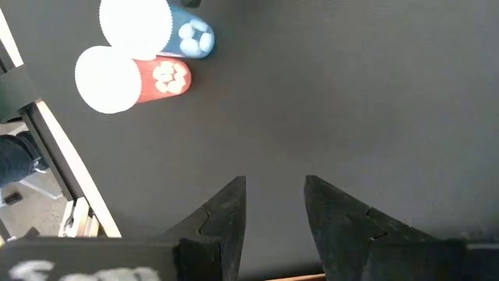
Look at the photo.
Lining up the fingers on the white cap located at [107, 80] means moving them 6.9 centimeters left and 4.3 centimeters up.
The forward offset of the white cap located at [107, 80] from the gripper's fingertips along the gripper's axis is 1.0 centimeters.
